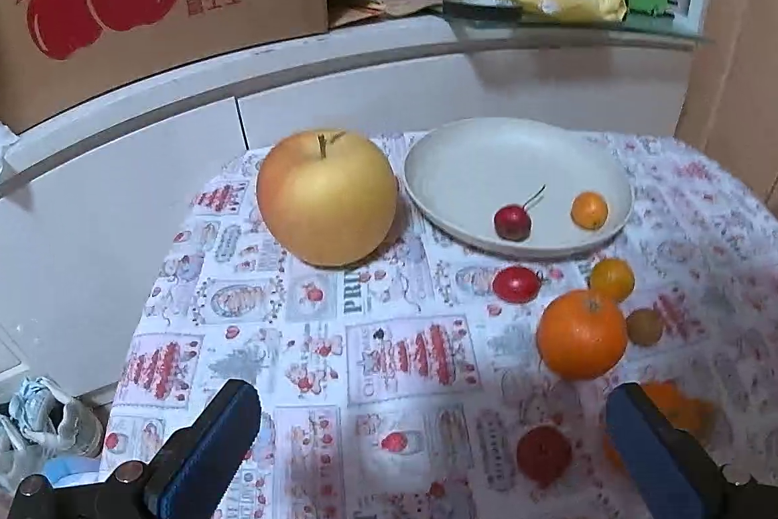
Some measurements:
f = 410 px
**left or right: which way does the big apple go to reach the plate near (479, 156)?**
Right.

**Okay, so there's the plate near (479, 156). Is the big apple farther from the camera than that, or closer?**
Closer.

**Is the big apple narrow enough for the fingers, given they open to 0.2 m? Return a boolean.**
True

